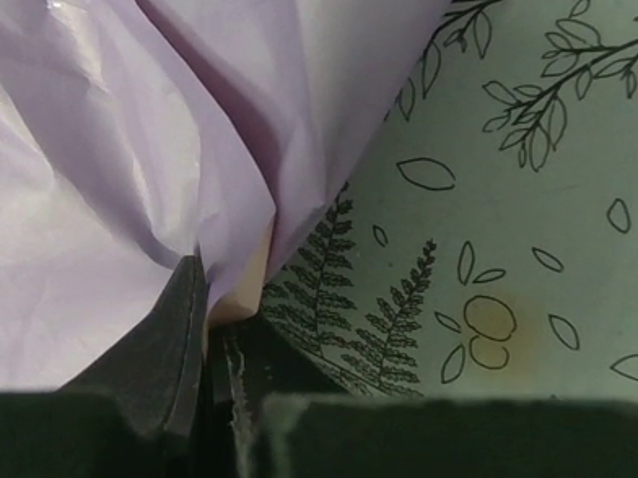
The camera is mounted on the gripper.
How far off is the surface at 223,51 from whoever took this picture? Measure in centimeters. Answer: Approximately 13.3 centimeters.
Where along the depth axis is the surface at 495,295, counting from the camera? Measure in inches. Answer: Depth: 5.0 inches.
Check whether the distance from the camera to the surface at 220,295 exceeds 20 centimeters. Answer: no
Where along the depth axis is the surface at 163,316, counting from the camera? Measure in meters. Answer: About 0.104 meters from the camera.
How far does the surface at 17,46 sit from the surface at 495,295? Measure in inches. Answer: Just about 4.7 inches.
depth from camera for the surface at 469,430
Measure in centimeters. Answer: Looks like 3.4 centimeters.
